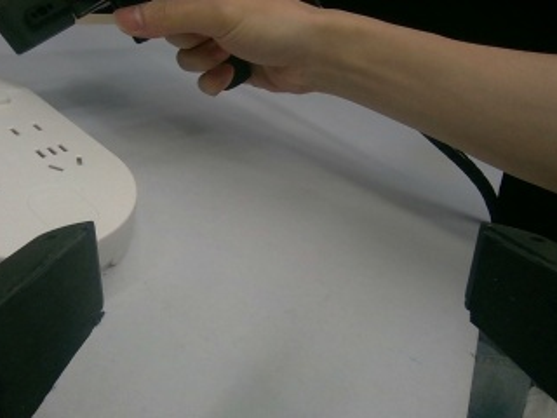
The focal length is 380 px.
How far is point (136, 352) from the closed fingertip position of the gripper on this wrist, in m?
0.094

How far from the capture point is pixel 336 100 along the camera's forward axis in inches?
21.00

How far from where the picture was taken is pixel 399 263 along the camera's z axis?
0.278 metres

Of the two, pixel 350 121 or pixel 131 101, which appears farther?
pixel 350 121

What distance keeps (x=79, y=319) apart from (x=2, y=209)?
0.362 ft

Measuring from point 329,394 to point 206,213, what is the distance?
13.0 centimetres

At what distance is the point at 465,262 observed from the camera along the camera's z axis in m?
0.312

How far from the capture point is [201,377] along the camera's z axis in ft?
0.523

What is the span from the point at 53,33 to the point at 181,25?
0.077 meters

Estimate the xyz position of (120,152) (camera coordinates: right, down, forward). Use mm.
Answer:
(-115, -41, 267)

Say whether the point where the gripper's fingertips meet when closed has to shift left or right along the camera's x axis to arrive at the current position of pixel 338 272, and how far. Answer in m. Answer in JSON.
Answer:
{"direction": "right", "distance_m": 0.037}

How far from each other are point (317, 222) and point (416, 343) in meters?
0.104

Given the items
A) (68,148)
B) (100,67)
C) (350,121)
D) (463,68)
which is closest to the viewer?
(68,148)

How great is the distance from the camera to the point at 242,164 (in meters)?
0.310

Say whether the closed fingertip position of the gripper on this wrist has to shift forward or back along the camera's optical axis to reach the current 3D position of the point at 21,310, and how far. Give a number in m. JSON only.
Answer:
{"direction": "back", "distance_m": 0.053}

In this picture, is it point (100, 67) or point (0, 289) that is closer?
point (0, 289)

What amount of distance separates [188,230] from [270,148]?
148 mm

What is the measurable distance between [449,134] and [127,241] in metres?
0.223

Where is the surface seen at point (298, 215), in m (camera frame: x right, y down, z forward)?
(0.014, 0.005, 0.281)

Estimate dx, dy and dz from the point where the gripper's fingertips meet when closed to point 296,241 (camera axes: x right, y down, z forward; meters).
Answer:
(0.011, 0.015, 0.144)

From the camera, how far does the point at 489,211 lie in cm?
38.5

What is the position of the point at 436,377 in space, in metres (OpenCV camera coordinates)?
(0.084, 0.090, 0.208)

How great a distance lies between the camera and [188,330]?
0.175m

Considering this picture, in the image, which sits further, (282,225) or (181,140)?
(181,140)

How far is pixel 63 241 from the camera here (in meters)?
0.076

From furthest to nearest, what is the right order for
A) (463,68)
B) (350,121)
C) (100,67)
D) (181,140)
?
(350,121)
(100,67)
(181,140)
(463,68)

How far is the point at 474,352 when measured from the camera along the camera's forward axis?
0.763ft
